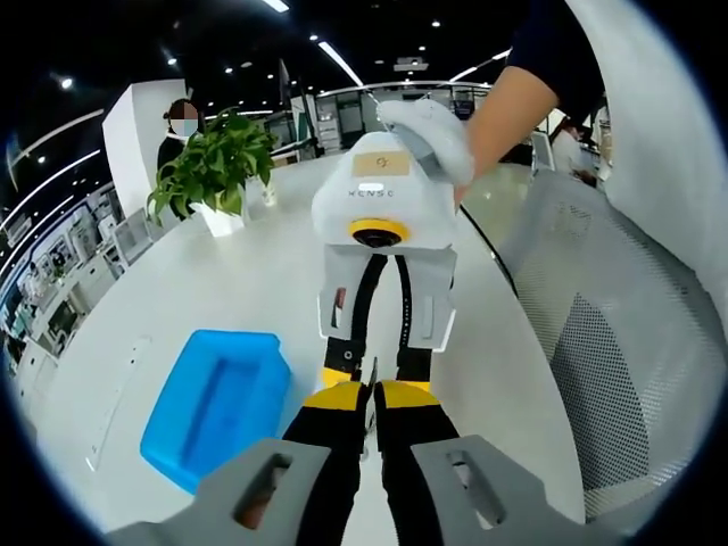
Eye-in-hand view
Q: Pick the farther one: pixel x=346, y=109 or pixel x=377, y=172.
A: Pixel x=346, y=109
Q: Pick the farther one: pixel x=477, y=278 or pixel x=258, y=112.
A: Pixel x=258, y=112
Q: Pick the farther one: pixel x=316, y=345 or pixel x=429, y=290.
A: Pixel x=316, y=345
Q: Tell me how far it is between pixel x=316, y=345 and pixel x=377, y=172.
A: ~0.212 m
